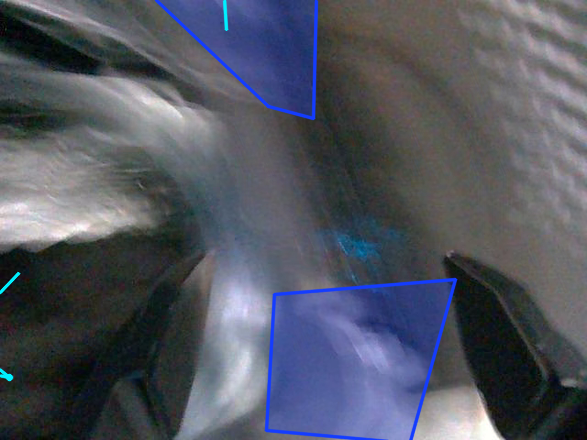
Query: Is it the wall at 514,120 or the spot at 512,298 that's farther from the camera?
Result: Looks like the wall at 514,120.
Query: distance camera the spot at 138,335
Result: 7.4 cm.
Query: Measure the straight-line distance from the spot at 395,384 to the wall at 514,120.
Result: Best guess: 18.1 cm.
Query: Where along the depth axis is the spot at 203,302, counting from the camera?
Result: Approximately 9.8 cm.
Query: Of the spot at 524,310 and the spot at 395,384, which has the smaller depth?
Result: The spot at 524,310 is nearer the lens.
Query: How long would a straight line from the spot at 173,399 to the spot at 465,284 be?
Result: 7.5 cm
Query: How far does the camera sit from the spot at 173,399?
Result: 7.7 cm or so.
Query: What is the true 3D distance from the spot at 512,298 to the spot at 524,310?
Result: ~0.4 cm
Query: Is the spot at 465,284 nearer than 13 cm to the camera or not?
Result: yes
